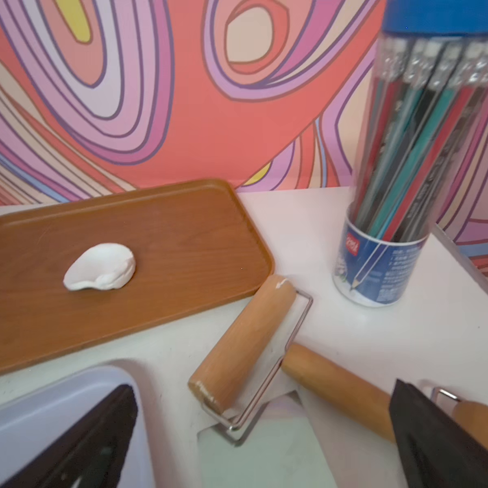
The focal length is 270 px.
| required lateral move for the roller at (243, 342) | left |
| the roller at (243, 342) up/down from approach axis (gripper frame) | down 6.3 cm |
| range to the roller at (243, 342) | 20.2 cm |
